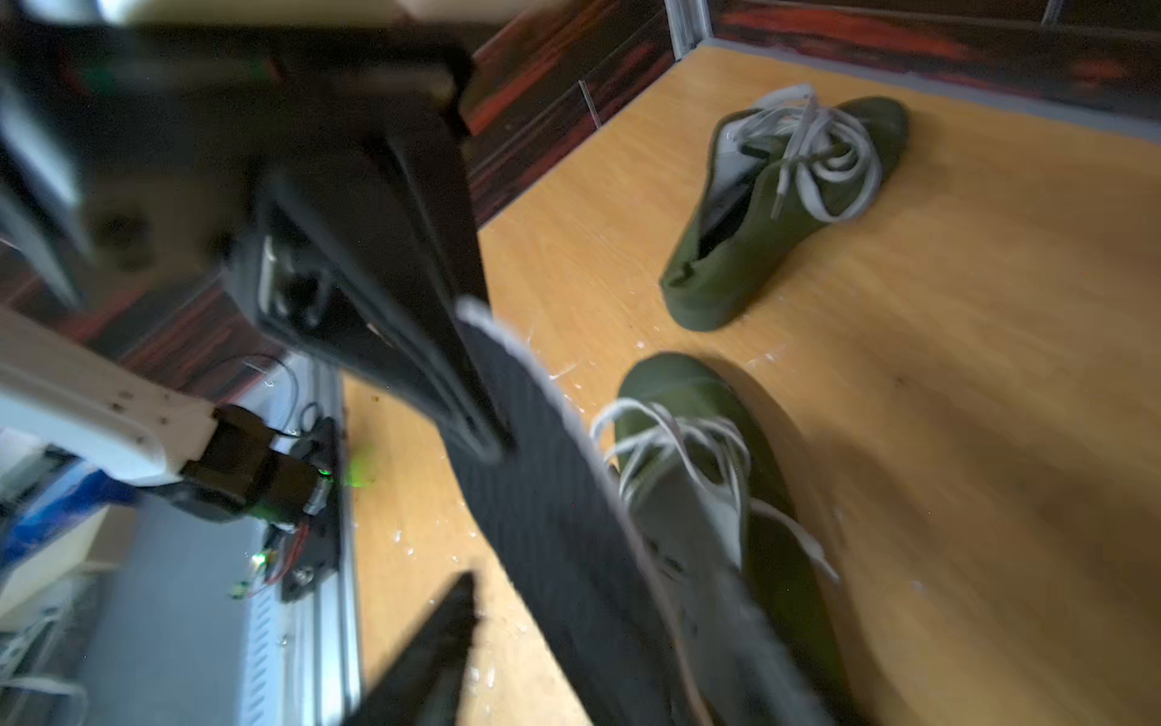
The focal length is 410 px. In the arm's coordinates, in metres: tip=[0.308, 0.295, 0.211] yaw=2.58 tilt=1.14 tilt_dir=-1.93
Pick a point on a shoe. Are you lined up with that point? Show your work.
Shoe: pixel (832, 149)
Spot straight below the gripper: (719, 646)
Gap right in the image ≈ 0.144 m
Gap up in the image ≈ 0.274 m
Image right, in the arm's axes = (cos(yaw), sin(yaw)) = (cos(2.58), sin(2.58)) = (-0.846, 0.533)
Image up, in the arm's axes = (-sin(yaw), cos(yaw)) = (-0.533, -0.846)
Move = gap right * image right + gap up * image up = 0.144 * (-0.846, 0.533) + 0.274 * (-0.533, -0.846) = (-0.268, -0.155) m
Goal = tip + move = (0.308, 0.295) + (-0.268, -0.155) = (0.040, 0.140) m
Distance to move = sqrt((-0.268)^2 + (-0.155)^2) = 0.310 m
Lined up (within 0.02 m)? 0.310 >= 0.02, so no
